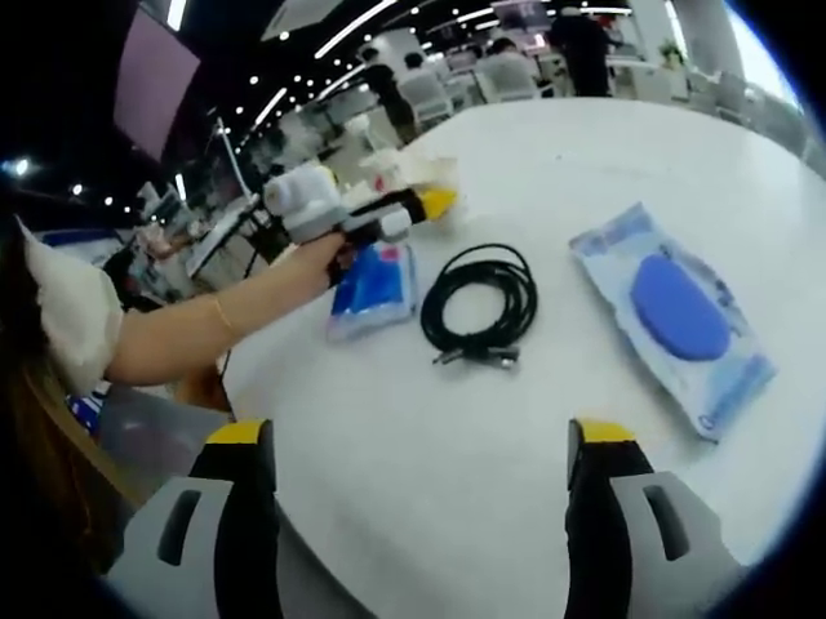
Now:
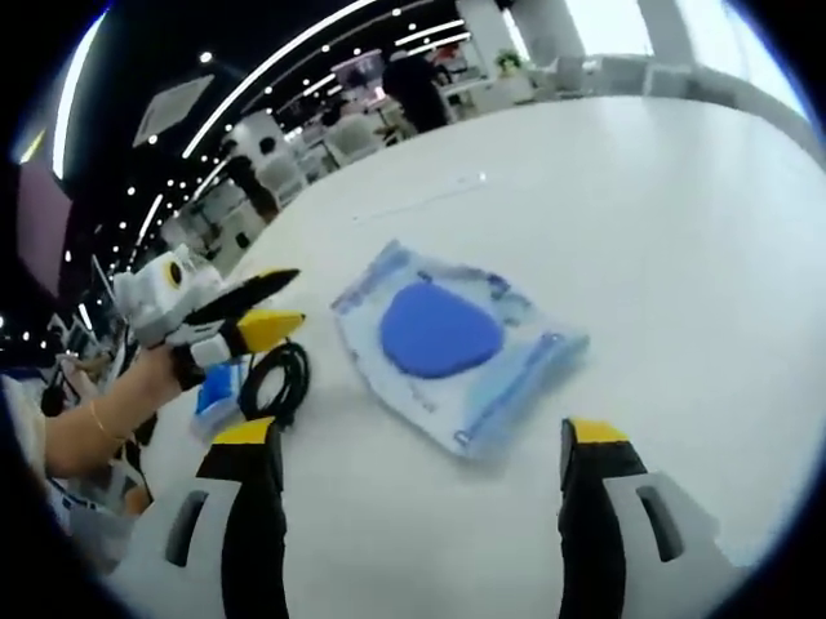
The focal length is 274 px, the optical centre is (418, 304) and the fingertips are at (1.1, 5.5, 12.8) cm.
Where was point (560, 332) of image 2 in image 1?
[767, 356]
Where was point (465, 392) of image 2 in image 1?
[705, 381]
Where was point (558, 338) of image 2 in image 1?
[766, 361]
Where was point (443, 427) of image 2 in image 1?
[693, 407]
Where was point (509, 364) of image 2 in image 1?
[732, 368]
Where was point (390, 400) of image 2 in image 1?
[652, 366]
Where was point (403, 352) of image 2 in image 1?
[660, 323]
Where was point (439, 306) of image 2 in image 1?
[684, 289]
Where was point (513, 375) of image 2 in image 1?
[735, 379]
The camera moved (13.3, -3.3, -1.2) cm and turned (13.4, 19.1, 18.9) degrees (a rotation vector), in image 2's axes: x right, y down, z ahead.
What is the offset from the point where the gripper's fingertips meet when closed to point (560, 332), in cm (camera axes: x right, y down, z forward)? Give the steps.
Same point in image 1: (767, 356)
Lens distortion: too large to triangulate
Estimated depth ≈ 15.5 cm
Right of the camera ≈ 8.9 cm
Down from the camera ≈ 1.7 cm
Offset = (right, down, depth) − fingertips = (8.9, 1.7, 15.5) − (1.1, 5.5, 12.8) = (7.8, -3.8, 2.7) cm
Is that point where the fingertips would close? no
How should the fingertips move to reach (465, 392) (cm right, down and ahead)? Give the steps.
Same point in image 1: (705, 381)
Lens distortion: too large to triangulate
Estimated depth ≈ 16.2 cm
Right of the camera ≈ 2.9 cm
Down from the camera ≈ 5.5 cm
Offset = (right, down, depth) − fingertips = (2.9, 5.5, 16.2) − (1.1, 5.5, 12.8) = (1.8, 0.0, 3.4) cm
Is that point where the fingertips would close? no
